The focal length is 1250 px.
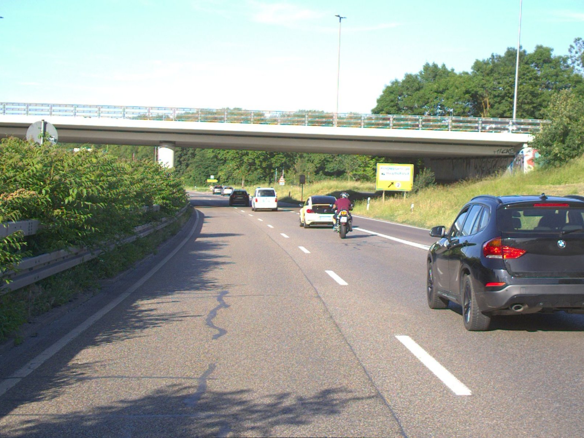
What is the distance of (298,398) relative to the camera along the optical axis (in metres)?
9.44

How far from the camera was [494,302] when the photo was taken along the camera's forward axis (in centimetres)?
1331

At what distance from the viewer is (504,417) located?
8.74 metres

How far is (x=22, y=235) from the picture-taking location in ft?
40.2

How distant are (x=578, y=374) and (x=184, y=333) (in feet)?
15.5

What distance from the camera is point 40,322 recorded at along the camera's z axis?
551 inches

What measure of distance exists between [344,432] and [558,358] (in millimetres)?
4456

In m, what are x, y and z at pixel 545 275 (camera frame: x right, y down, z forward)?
(2.55, 0.56, 12.60)

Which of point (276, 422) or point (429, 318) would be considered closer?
point (276, 422)

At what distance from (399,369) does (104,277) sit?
29.4 ft

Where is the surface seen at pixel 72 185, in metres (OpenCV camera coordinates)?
(-2.94, -0.44, 16.72)

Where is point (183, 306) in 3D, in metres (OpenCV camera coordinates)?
(-1.48, 1.19, 17.13)

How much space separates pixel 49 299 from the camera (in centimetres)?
1517

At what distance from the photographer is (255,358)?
1186 centimetres

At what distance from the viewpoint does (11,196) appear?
1422 centimetres

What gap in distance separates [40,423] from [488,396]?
3434mm

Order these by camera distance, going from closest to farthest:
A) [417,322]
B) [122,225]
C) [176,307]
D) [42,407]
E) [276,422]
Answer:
[276,422] → [42,407] → [417,322] → [176,307] → [122,225]

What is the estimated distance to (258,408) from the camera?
900 cm

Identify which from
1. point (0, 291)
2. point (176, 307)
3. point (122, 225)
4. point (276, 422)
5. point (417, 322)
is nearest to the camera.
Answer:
point (276, 422)

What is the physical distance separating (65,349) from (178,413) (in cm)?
379

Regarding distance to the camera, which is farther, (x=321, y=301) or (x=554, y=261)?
(x=321, y=301)

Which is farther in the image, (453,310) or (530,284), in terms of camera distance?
(453,310)

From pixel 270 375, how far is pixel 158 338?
9.86ft
